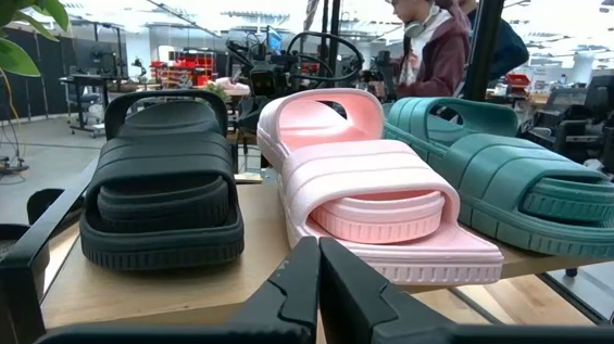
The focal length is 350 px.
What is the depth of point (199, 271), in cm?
19.5
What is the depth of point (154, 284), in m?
0.182
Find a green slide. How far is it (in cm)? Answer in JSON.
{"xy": [539, 201], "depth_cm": 23.0}
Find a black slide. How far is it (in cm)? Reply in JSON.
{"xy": [162, 221], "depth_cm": 18.1}
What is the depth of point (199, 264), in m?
0.179
